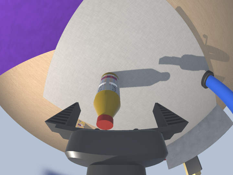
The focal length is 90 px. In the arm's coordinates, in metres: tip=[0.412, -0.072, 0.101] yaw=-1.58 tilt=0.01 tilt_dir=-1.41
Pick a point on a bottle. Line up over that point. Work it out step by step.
Bottle: pixel (107, 100)
Spot straight below the gripper: (116, 67)
Offset right in the image: about -0.017 m
Offset up in the image: about -0.022 m
Image right, in the arm's axes = (cos(yaw), sin(yaw)) = (cos(-1.58), sin(-1.58)) = (-0.009, -1.000)
Image up, in the arm's axes = (-sin(yaw), cos(yaw)) = (1.000, -0.009)
Move = offset right * image right + offset up * image up = -0.017 * (-0.009, -1.000) + (-0.022) * (1.000, -0.009) = (-0.022, 0.017) m
Goal = tip + move = (0.412, -0.072) + (-0.022, 0.017) = (0.390, -0.055) m
Length of the move = sqrt((-0.022)^2 + 0.017^2) = 0.028 m
Lined up already (within 0.02 m)? 0.028 >= 0.02, so no
